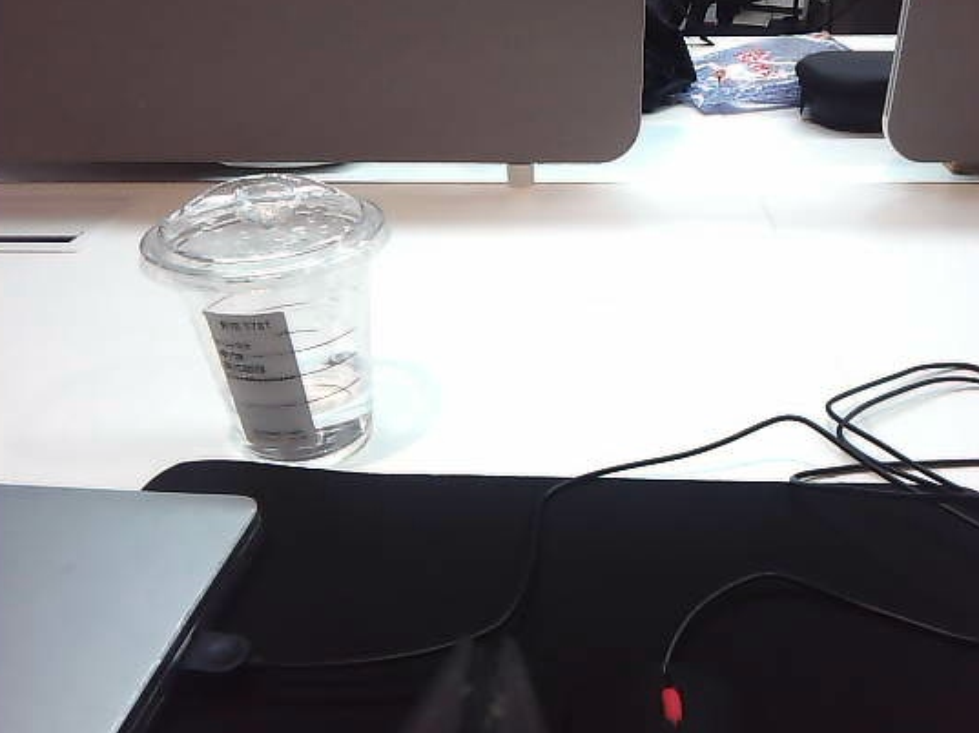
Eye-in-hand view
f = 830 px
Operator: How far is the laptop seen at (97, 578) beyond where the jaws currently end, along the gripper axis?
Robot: 134 millimetres
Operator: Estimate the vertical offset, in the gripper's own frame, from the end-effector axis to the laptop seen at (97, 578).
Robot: down 130 millimetres
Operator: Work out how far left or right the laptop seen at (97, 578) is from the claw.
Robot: left 153 millimetres
